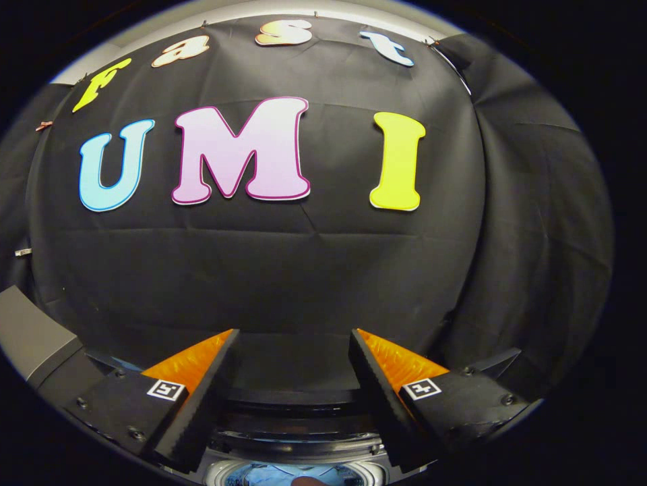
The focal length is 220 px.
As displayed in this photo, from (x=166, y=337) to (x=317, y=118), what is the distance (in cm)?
82.1

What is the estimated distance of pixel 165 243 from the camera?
453 mm

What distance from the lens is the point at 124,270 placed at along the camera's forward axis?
1.444ft

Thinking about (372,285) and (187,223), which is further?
(372,285)

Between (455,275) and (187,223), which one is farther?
(455,275)

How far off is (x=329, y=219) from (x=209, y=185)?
0.969 ft

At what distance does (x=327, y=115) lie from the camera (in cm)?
45.2

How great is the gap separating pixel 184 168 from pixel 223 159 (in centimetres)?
10.3

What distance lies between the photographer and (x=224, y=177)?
17.55 inches

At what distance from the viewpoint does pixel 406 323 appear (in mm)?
619

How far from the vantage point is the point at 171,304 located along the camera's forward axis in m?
0.483

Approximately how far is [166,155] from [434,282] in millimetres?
841

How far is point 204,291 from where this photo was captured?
19.45 inches

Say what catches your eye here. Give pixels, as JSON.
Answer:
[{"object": "grey panel", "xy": [29, 334]}, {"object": "washing machine", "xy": [292, 432]}]

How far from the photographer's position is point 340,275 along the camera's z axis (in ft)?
1.779

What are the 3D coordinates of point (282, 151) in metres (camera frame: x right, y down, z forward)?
(-0.088, -0.238, 0.455)

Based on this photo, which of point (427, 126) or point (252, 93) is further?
point (427, 126)

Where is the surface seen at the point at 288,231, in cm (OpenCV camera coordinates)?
(-7.9, -3.1, 49.9)
